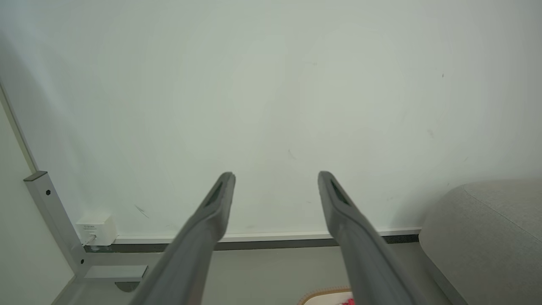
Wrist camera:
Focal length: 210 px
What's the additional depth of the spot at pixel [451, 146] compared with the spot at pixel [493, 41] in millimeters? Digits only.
125
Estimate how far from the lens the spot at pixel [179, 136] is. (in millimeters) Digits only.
564
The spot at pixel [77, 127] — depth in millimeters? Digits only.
533
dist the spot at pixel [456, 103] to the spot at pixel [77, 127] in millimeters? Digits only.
1067
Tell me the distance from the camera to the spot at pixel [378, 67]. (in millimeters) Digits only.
526
